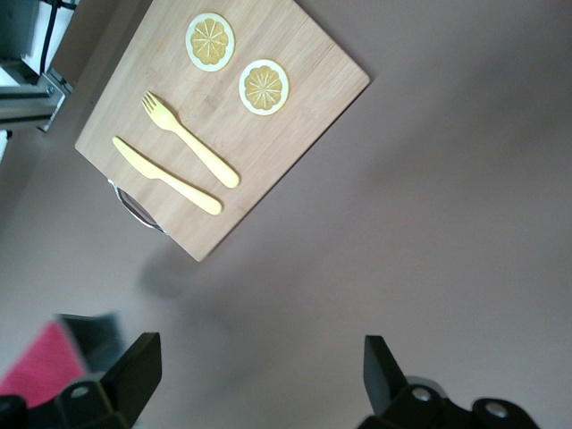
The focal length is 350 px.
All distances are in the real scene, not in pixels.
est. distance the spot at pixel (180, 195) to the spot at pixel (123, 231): 13 cm
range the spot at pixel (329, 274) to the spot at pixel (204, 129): 25 cm
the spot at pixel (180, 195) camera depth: 47 cm
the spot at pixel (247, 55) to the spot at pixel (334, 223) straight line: 22 cm
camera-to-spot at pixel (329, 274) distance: 47 cm
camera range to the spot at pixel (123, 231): 53 cm
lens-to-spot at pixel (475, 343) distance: 45 cm
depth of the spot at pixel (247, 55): 39 cm
